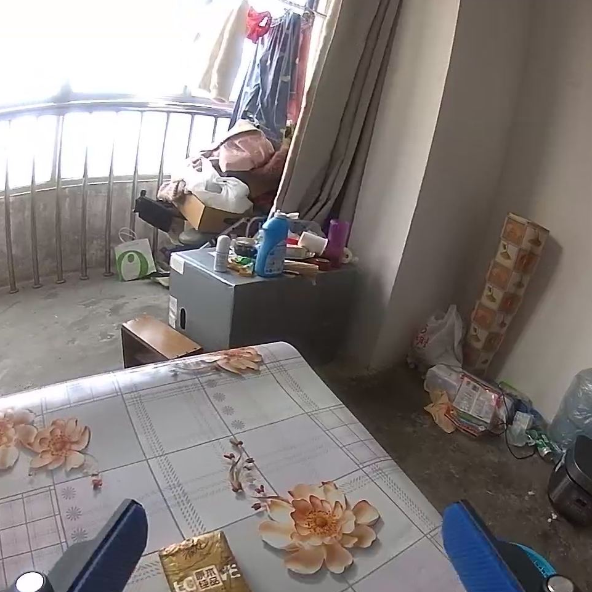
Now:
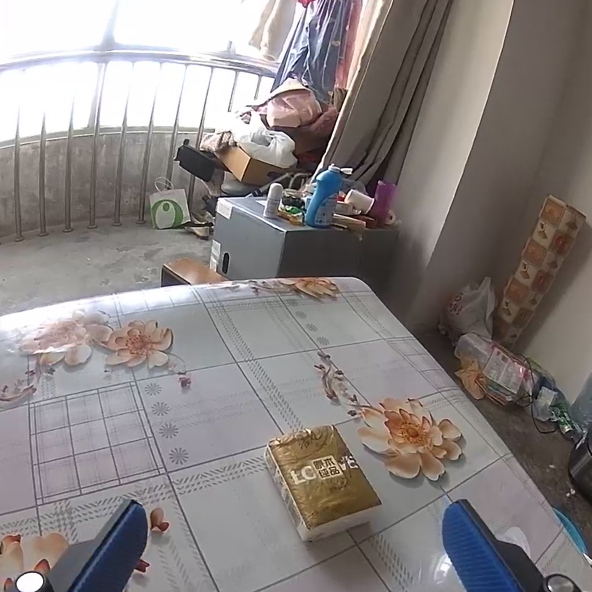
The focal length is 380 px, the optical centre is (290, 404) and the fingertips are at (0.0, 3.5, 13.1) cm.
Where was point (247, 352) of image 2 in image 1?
[158, 446]
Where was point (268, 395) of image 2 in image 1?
[173, 494]
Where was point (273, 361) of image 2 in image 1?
[182, 455]
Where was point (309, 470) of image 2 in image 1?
[190, 581]
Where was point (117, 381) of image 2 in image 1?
[38, 485]
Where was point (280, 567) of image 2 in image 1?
out of view
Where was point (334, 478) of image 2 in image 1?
[213, 589]
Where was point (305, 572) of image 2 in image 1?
out of view
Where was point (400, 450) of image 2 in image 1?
[304, 544]
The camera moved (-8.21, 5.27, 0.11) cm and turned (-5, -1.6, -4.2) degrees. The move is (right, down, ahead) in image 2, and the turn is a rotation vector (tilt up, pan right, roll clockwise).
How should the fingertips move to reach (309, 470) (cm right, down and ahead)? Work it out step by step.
Match in image 1: (190, 581)
Lens distortion: too large to triangulate
Estimated depth ≈ 24.4 cm
Right of the camera = (x − centre x) × depth ÷ focal length = (309 − 290) × 24.4 ÷ 380 = 1.2 cm
Down from the camera = (y − centre y) × depth ÷ focal length = (470 − 404) × 24.4 ÷ 380 = 4.2 cm
From the fingertips = (right, down, depth) − fingertips = (1.2, 4.2, 24.4) − (0.0, 3.5, 13.1) = (1.2, 0.7, 11.3) cm
Would the fingertips close on that exact spot? no
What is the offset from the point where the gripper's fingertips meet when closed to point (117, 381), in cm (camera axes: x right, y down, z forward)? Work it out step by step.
Match in image 1: (38, 485)
Lens distortion: too large to triangulate
Estimated depth ≈ 30.4 cm
Right of the camera ≈ -15.0 cm
Down from the camera ≈ -2.0 cm
From the fingertips = (right, down, depth) − fingertips = (-15.0, -2.0, 30.4) − (0.0, 3.5, 13.1) = (-15.0, -5.5, 17.3) cm
Would the fingertips close on that exact spot? no
